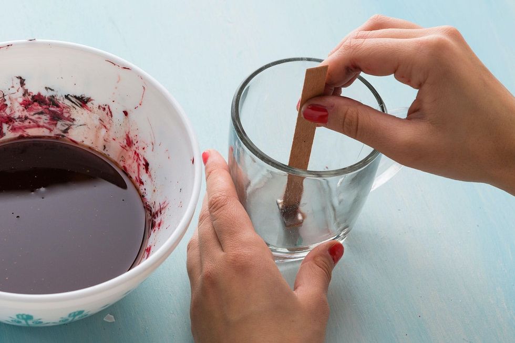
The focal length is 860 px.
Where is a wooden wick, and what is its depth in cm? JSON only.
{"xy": [301, 147], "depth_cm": 47.4}
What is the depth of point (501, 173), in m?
0.472
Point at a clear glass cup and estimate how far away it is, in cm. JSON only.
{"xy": [271, 157], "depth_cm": 54.0}
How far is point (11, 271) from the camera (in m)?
0.448
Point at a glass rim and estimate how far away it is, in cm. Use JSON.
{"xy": [278, 163], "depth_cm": 45.0}
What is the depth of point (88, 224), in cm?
47.8
